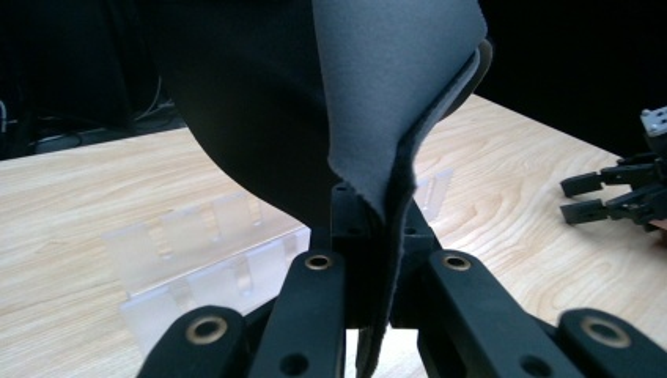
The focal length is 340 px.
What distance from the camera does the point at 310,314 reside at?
0.199 ft

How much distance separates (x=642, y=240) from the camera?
0.468 m

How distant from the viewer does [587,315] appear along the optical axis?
0.198ft

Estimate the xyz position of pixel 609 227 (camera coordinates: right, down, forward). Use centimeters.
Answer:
(39.3, 5.4, 48.2)

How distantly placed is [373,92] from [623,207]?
0.496 meters

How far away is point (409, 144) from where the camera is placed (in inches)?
2.84

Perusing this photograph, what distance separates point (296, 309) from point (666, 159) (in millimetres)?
512

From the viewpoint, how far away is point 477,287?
68 millimetres

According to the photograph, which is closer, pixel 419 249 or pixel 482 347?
pixel 482 347

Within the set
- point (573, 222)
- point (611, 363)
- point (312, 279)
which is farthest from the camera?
point (573, 222)

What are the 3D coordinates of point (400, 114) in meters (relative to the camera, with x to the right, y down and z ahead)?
(0.014, -0.016, 0.071)

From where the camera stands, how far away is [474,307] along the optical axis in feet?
0.204

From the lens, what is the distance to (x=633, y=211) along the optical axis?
0.406 metres

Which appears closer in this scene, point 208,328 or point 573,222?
point 208,328

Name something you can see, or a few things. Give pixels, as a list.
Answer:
- cloth [346, 101]

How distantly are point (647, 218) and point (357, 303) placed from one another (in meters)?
0.483

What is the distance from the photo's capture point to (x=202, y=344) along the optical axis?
0.055 m

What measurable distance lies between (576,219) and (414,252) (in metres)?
0.496
